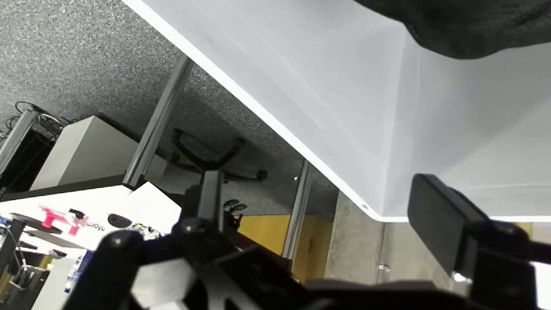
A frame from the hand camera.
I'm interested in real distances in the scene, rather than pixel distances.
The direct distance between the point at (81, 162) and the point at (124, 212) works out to 123 cm.
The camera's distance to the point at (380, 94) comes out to 68 cm.
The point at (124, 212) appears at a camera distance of 110 cm.
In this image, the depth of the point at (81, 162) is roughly 214 cm.
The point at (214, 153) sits 236 cm from the camera.
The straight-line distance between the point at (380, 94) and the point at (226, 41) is 35 cm.
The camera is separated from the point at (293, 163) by 224 cm.
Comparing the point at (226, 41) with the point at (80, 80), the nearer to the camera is the point at (226, 41).
